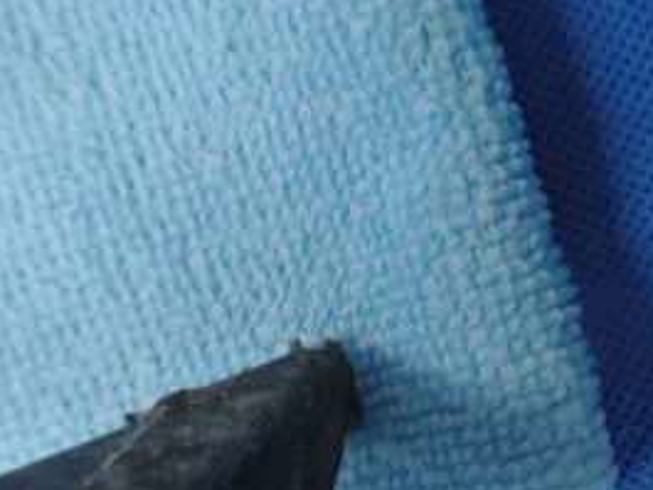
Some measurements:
distance camera to pixel (57, 185) (cm): 17.4
camera range to pixel (306, 343) (cm): 17.3
distance from pixel (57, 185) to pixel (306, 343) (cm): 3.1
depth of pixel (146, 23) (cm): 17.0
pixel (375, 156) distance to camera (cm): 16.3
dist pixel (518, 89) to pixel (375, 156) (cm): 1.8
